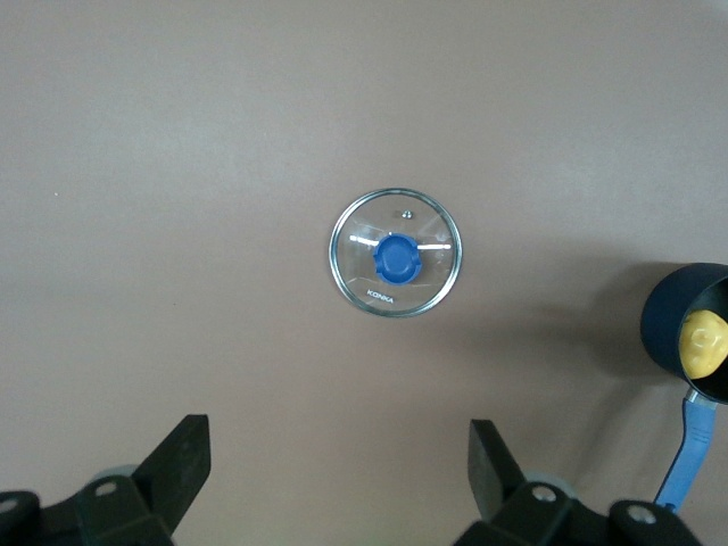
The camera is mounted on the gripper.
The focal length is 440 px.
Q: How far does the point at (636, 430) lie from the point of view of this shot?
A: 24.6 in.
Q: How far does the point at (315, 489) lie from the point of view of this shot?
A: 25.2 in.
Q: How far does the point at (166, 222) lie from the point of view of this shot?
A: 22.7 in.
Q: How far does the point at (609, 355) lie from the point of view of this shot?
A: 23.9 in.
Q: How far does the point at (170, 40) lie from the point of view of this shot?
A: 21.3 in.
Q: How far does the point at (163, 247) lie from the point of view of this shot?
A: 22.9 in.
